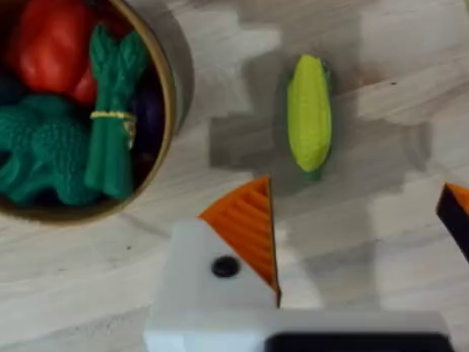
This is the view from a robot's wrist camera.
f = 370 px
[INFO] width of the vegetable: 34 mm.
